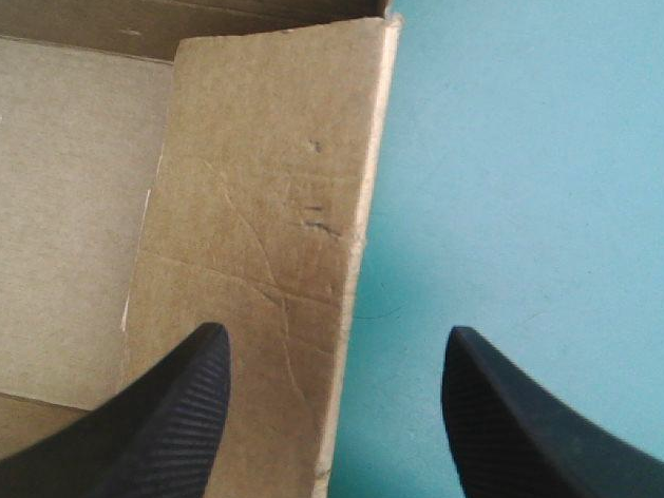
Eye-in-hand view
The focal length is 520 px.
how far away is the spot at (x=405, y=163) from the spot at (x=657, y=331)
In cm, please. Use a full sentence.
The distance from the spot at (x=657, y=331) to the spot at (x=405, y=163) is 14.1 centimetres.
Distance of the spot at (x=657, y=331) from the lens (cm)? Use a full sentence.
The camera sees the spot at (x=657, y=331) at a depth of 24.8 centimetres.
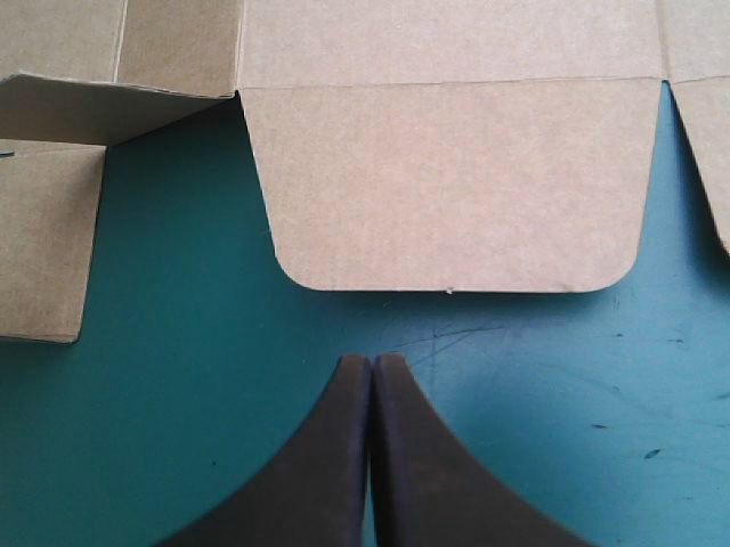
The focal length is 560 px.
how far away is the spot at (x=58, y=41) from the spot at (x=589, y=336)
In cm, please. Use a full sentence.
The distance from the spot at (x=589, y=336) to the spot at (x=58, y=41) is 31.4 centimetres.
Distance of the spot at (x=399, y=515) from the lens (cm)? Use a full sentence.
The camera sees the spot at (x=399, y=515) at a depth of 6.6 centimetres.
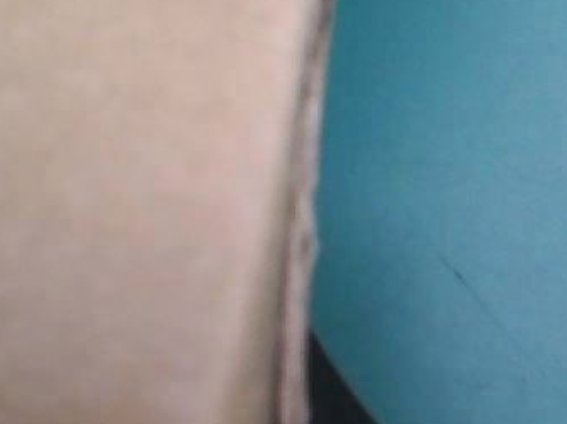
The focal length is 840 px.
how far away is the spot at (x=365, y=416) from the spot at (x=420, y=143)
In cm, please. Use a full sentence.
The distance from the spot at (x=420, y=143) to the spot at (x=365, y=416) is 16.7 centimetres.
Distance of the spot at (x=406, y=72) from the lens (cm)? Use a full sentence.
The camera sees the spot at (x=406, y=72) at a depth of 25.7 centimetres.
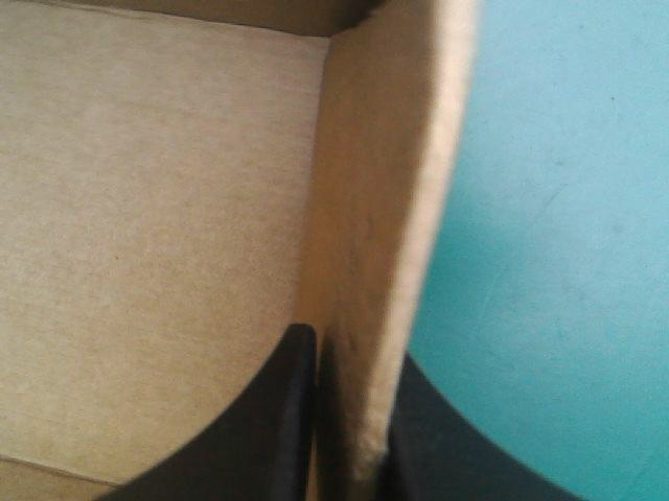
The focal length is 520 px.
how far away is the spot at (x=52, y=293) from the spot at (x=456, y=357)
In cm, please. Use a full sentence.
The distance from the spot at (x=456, y=357) to the spot at (x=52, y=293) is 14.5 centimetres.
Distance of the spot at (x=91, y=381) from the lens (cm)? Use a full sentence.
The camera sees the spot at (x=91, y=381) at a depth of 19.1 centimetres.
